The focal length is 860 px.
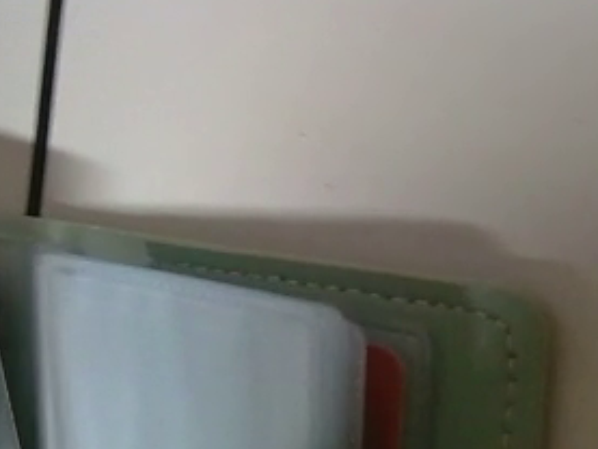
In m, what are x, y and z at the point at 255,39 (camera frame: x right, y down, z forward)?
(-0.006, -0.024, 0.115)

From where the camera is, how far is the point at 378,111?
0.104m

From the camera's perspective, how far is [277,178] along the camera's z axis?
0.114m

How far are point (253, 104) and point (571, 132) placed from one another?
4.4cm

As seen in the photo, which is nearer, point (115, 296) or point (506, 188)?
point (506, 188)

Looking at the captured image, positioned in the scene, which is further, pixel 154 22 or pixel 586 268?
pixel 154 22

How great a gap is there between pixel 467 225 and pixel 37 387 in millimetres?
75

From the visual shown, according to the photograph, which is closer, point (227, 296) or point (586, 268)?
point (586, 268)

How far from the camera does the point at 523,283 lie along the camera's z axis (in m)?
0.094

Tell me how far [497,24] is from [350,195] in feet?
0.090

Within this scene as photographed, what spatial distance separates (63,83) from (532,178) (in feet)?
0.259

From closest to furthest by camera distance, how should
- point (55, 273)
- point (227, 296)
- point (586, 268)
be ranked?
point (586, 268)
point (227, 296)
point (55, 273)

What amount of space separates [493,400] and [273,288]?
0.109ft

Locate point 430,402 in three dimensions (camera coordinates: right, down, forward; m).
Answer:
(0.016, 0.021, 0.100)

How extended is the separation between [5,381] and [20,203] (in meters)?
0.030

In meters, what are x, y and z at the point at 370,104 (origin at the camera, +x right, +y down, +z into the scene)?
(0.009, -0.015, 0.105)

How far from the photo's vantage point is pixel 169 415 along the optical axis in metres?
0.118

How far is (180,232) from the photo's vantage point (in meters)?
0.125

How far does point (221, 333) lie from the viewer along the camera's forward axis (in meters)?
0.111

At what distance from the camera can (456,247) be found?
3.88 inches

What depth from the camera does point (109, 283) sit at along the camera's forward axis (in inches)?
4.86

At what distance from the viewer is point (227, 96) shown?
11.8cm

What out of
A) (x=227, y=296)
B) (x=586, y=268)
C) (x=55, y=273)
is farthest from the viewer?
(x=55, y=273)
